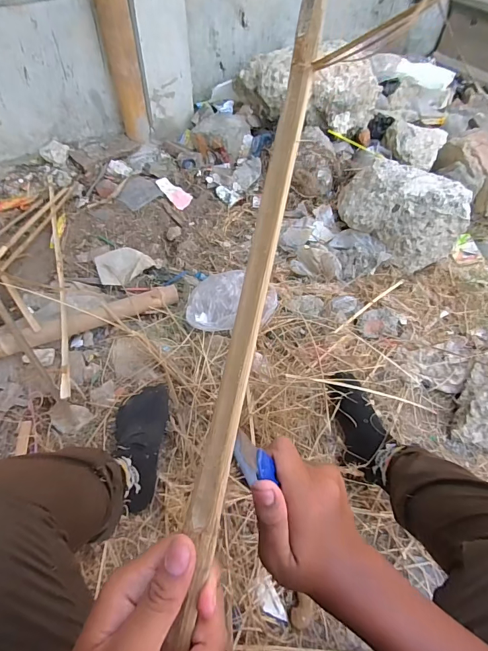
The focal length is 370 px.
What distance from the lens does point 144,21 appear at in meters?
1.088

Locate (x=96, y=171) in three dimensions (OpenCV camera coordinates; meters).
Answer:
(-0.489, -0.509, 1.232)

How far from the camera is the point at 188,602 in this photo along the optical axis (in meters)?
0.212

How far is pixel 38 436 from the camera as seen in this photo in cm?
75.8

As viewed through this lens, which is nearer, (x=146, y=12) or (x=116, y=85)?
(x=146, y=12)

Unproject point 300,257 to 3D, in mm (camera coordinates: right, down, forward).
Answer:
(166, -199, 1092)

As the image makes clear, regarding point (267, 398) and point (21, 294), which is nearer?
point (267, 398)

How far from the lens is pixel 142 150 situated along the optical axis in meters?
1.294

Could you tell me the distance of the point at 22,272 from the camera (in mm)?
1030

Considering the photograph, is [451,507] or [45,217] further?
[45,217]

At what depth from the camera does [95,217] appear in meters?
1.153

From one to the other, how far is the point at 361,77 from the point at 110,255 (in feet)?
3.107

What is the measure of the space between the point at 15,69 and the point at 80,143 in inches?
10.17

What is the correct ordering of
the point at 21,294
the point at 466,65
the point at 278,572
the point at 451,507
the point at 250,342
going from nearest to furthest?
the point at 250,342 → the point at 278,572 → the point at 451,507 → the point at 21,294 → the point at 466,65

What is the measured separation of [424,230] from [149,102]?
98.4cm

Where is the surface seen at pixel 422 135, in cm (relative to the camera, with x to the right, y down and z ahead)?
(56.5, -59.9, 117.7)

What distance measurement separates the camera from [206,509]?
0.221 m

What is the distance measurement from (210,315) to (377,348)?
0.428 meters

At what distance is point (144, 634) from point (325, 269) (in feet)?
3.069

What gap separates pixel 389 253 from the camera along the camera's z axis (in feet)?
3.388

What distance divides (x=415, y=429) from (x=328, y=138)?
36.55 inches

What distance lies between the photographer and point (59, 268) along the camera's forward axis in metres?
0.987

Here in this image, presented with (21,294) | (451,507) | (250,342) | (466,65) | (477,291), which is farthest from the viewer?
(466,65)
